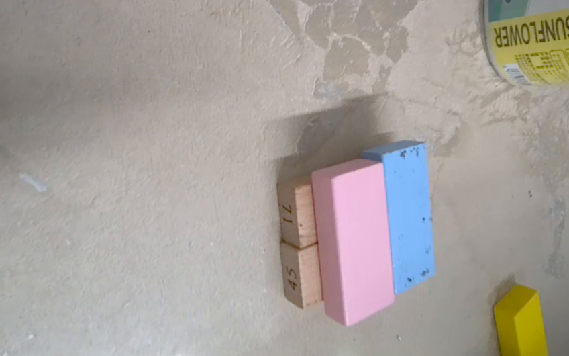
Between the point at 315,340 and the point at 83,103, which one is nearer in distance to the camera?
the point at 83,103

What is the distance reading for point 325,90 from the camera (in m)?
0.212

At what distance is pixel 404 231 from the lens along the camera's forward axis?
209 mm

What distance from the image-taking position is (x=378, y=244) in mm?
201

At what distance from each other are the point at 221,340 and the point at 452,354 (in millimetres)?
162

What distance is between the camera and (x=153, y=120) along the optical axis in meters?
0.169

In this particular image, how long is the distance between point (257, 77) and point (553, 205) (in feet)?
0.879

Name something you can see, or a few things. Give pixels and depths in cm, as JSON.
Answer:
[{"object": "light blue block", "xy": [407, 216], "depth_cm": 21.0}, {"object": "pink block", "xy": [351, 240], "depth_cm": 19.2}]

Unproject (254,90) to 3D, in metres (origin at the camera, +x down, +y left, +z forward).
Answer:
(-0.036, 0.013, 0.191)

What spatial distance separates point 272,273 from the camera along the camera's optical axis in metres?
0.208

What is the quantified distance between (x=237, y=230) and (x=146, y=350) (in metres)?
0.053

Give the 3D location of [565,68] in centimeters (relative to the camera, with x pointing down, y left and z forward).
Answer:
(-6.0, -16.0, 25.1)

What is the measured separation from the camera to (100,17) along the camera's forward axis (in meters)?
0.154

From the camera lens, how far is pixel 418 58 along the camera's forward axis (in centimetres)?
24.5

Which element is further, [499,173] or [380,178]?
[499,173]

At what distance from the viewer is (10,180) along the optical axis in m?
0.147

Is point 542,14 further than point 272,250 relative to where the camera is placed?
Yes
